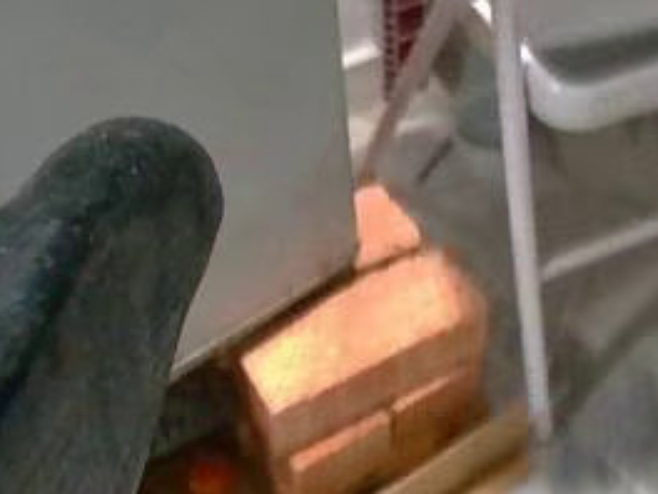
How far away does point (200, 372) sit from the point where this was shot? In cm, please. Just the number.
101.0
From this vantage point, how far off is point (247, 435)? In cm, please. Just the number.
92.9
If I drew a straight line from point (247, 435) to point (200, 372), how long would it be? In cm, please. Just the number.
10.6
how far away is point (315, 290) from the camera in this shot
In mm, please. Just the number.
879
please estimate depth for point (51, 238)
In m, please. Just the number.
0.074
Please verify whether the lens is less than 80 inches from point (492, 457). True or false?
True.
